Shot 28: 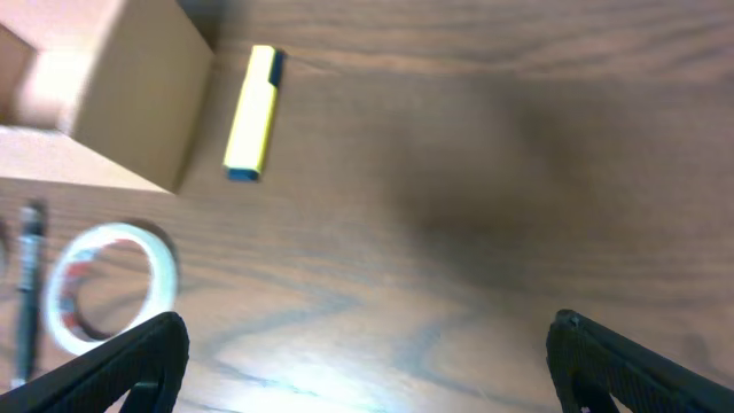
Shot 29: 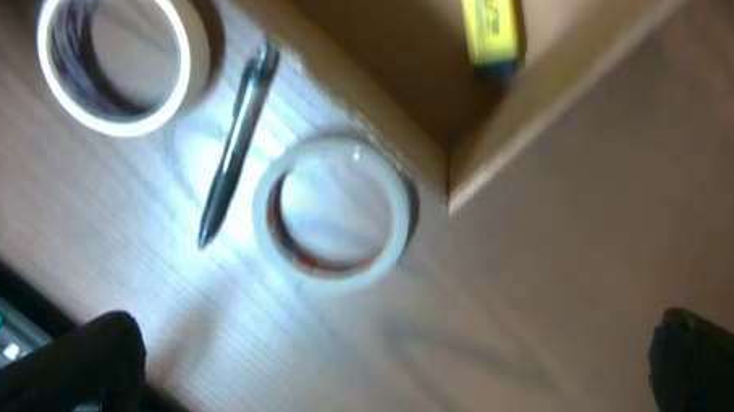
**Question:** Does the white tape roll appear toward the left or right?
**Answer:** Left.

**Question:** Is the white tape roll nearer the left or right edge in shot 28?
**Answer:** Left.

